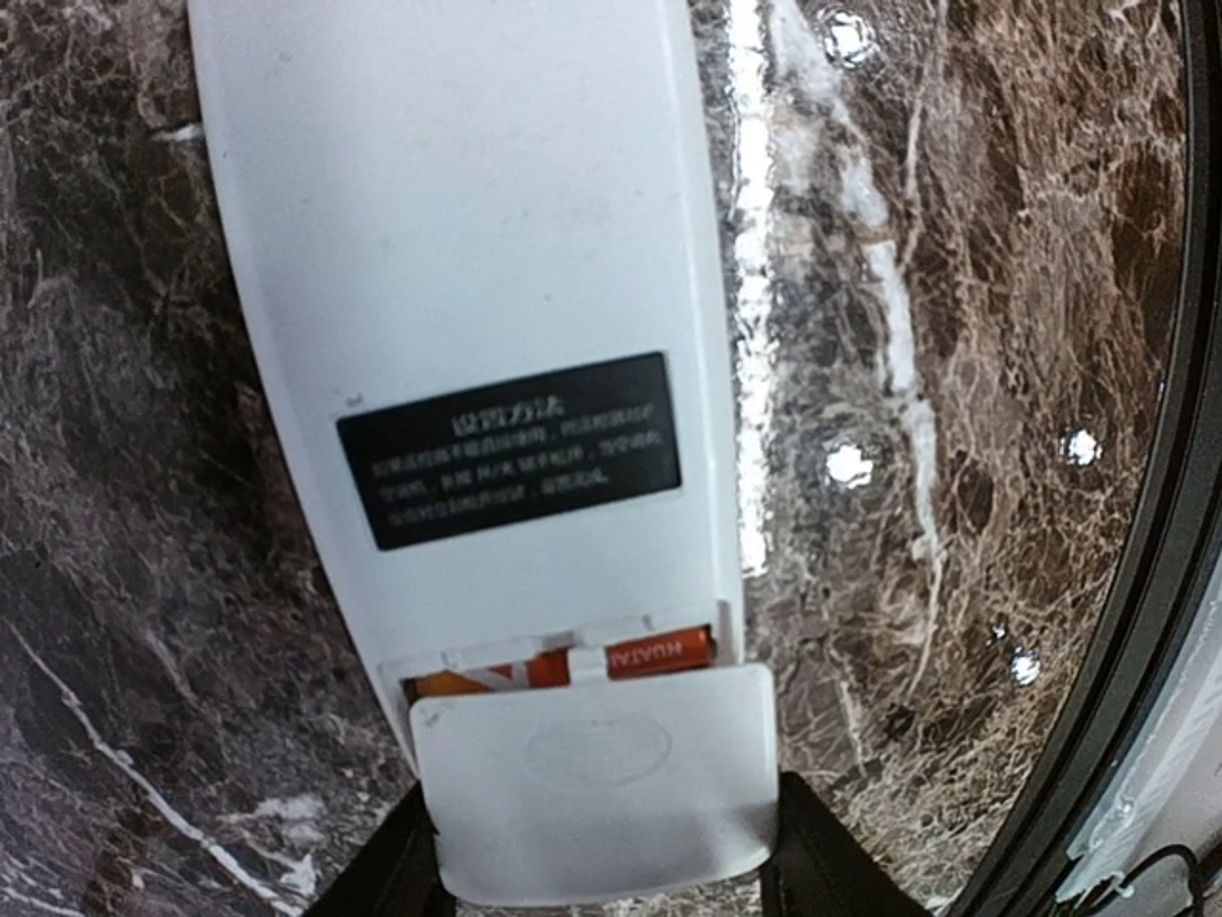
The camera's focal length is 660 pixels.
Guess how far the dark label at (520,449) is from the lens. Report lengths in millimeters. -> 72
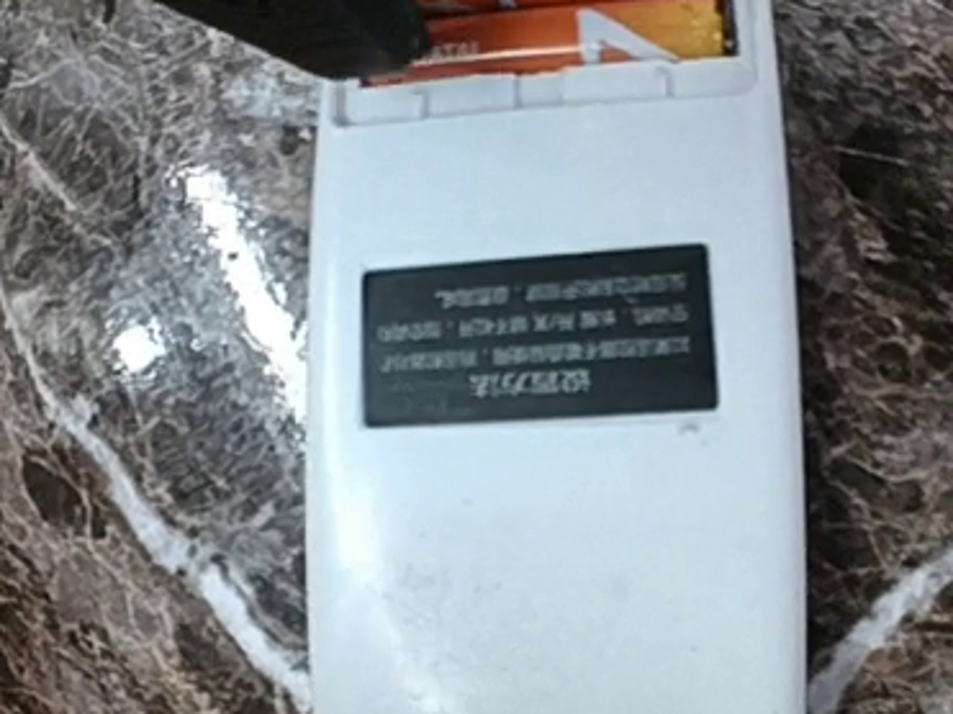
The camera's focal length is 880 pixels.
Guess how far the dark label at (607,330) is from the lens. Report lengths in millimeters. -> 89
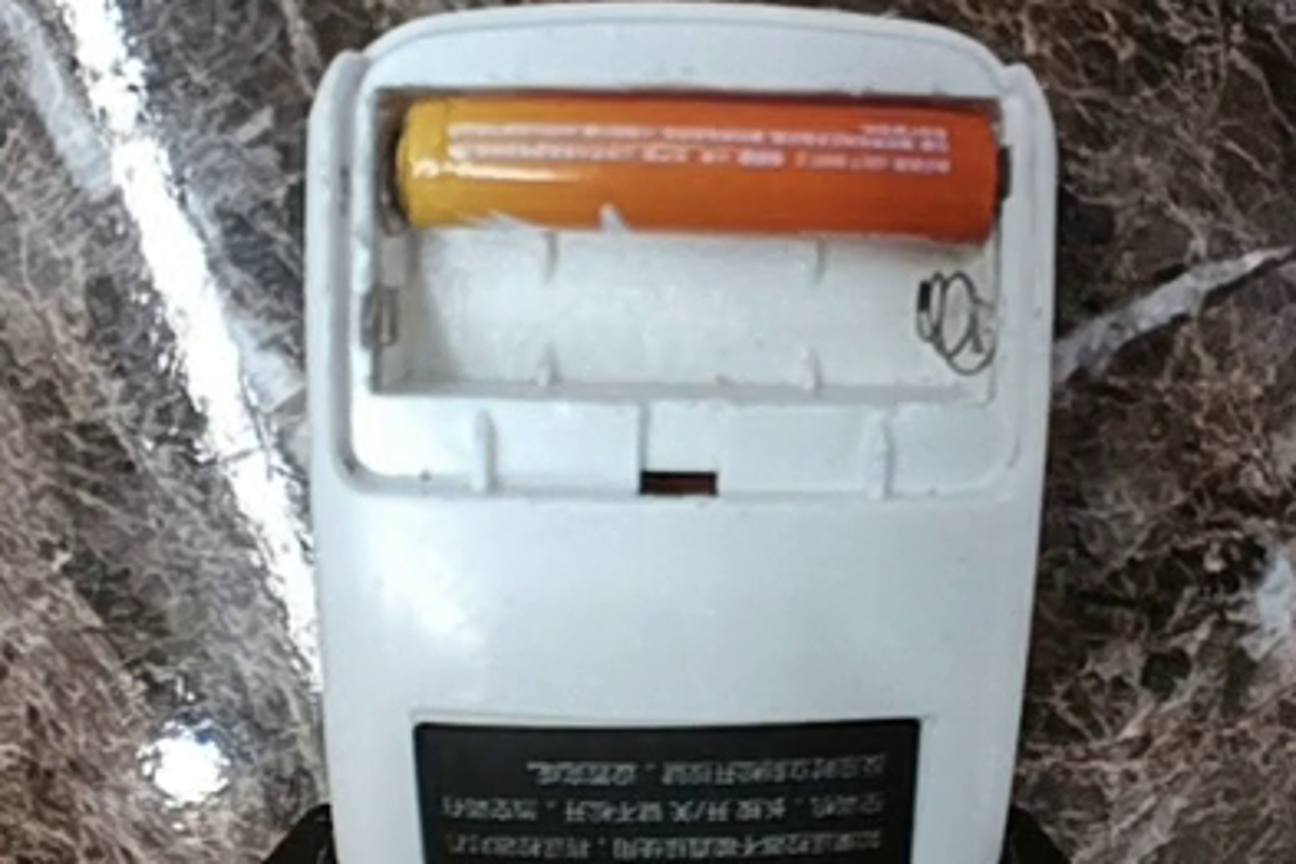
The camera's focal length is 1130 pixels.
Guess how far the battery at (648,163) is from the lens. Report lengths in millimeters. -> 77
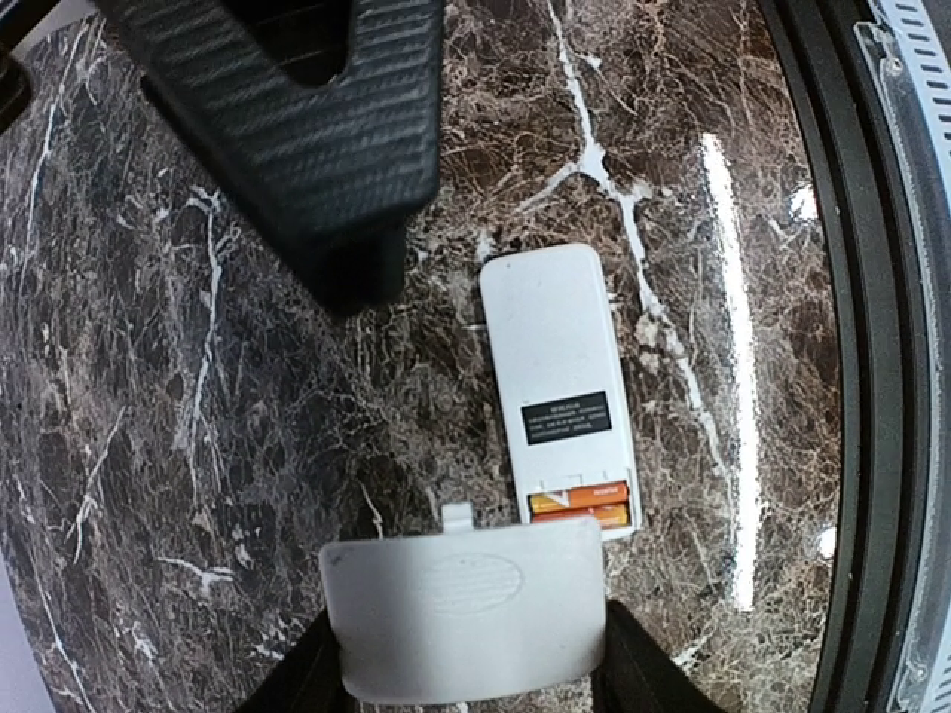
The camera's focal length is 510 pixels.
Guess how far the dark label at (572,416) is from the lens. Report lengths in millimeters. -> 212
